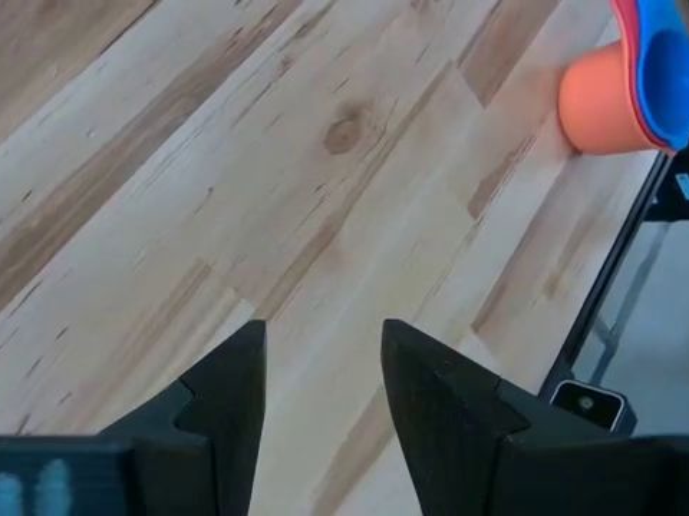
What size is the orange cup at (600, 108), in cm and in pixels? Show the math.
True size ≈ 7.6 cm
Opposite edges: (582, 56), (615, 152)
Size in pixels = √((615 - 582)² + (152 - 56)²) = 102 px
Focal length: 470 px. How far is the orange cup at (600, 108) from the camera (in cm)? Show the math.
Distance = focal length · true size / size in pixels = 470 · 7.6 / 102 = 35.0 cm
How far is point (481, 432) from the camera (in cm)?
6.3
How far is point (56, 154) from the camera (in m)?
0.194
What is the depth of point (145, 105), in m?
0.211
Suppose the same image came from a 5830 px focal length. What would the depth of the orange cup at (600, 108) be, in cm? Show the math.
Distance = focal length · true size / size in pixels = 5830 · 7.6 / 102 = 434.4 cm
